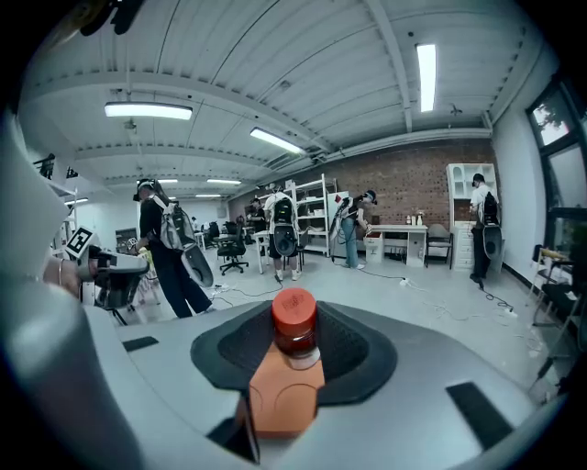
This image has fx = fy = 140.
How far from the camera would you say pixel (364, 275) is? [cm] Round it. 225
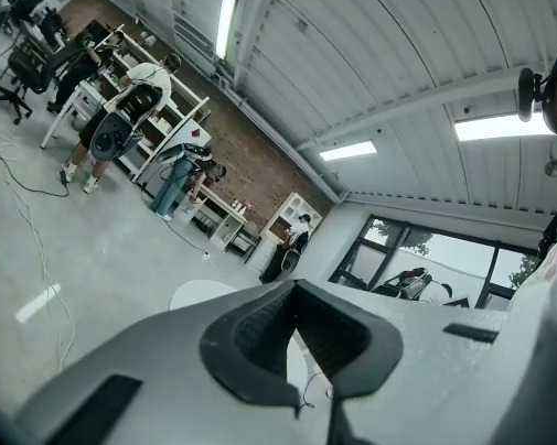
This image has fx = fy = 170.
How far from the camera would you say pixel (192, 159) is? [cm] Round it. 228
